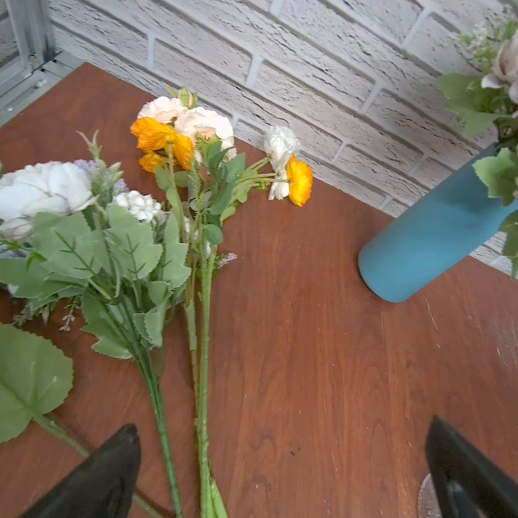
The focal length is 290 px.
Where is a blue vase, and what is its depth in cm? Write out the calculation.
Position in the image: (454, 218)
Endpoints: (419, 200), (463, 257)
Apparent size = sqrt((463 - 419)^2 + (257 - 200)^2) = 72 px
Physical size: about 8.3 cm
Distance = focal length * physical size / apparent size = 290 * 8.3 / 72 = 33.4 cm
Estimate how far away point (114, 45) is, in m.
0.433
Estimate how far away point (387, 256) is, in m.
0.397
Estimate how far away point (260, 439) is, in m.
0.279
